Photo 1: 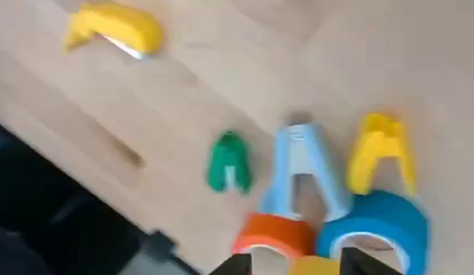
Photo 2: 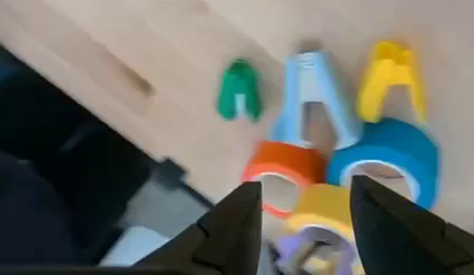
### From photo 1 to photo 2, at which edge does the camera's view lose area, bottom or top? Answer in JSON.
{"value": "top"}

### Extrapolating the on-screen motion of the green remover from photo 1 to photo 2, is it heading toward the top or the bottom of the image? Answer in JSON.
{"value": "the top"}

